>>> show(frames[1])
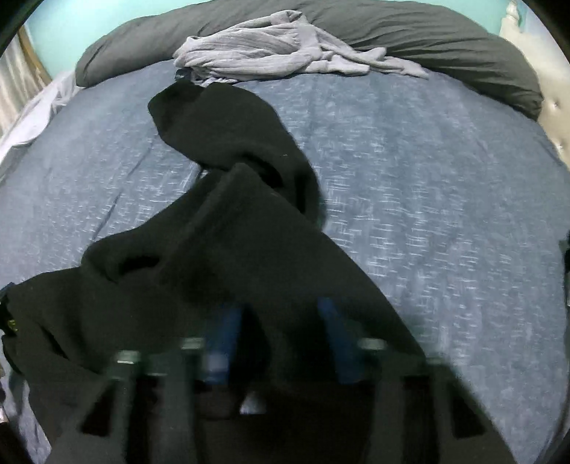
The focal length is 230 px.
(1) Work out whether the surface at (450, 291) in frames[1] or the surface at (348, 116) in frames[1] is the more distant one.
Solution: the surface at (348, 116) in frames[1]
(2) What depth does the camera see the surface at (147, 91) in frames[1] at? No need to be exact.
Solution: roughly 19 inches
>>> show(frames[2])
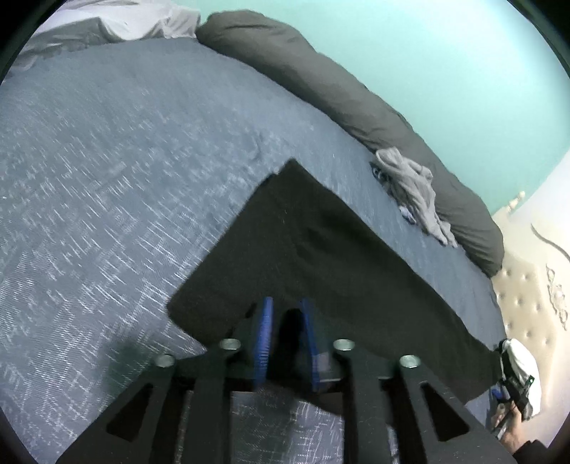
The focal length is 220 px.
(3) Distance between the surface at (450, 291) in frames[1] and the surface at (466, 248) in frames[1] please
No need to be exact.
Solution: roughly 2 inches
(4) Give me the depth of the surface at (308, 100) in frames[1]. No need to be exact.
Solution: roughly 13 inches
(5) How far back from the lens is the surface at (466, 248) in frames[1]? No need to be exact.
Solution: roughly 7 inches
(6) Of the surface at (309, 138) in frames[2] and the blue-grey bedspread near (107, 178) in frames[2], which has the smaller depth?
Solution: the blue-grey bedspread near (107, 178) in frames[2]
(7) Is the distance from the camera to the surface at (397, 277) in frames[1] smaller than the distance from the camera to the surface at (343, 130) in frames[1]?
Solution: yes
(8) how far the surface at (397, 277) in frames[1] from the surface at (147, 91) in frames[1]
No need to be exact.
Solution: roughly 30 inches
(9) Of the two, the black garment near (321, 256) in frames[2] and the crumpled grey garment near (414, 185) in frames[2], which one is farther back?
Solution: the crumpled grey garment
